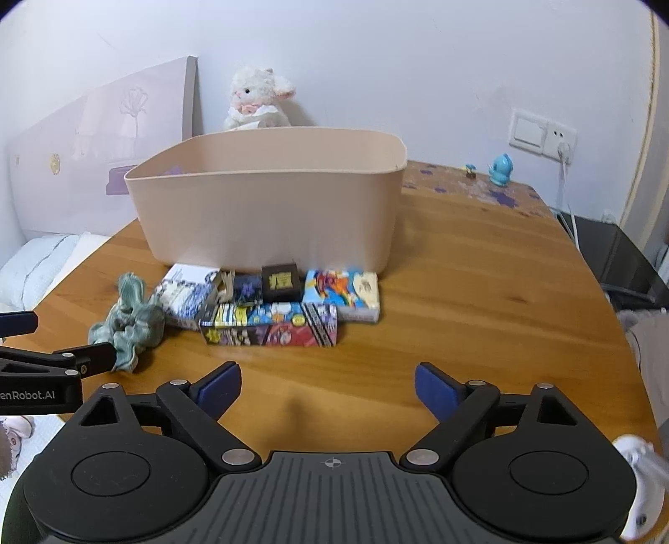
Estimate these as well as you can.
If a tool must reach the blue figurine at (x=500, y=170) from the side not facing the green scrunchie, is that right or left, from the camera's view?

right

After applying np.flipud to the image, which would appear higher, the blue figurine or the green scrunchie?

the green scrunchie

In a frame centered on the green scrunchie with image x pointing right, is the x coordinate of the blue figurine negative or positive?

positive

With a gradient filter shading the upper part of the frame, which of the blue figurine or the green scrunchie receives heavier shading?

the blue figurine

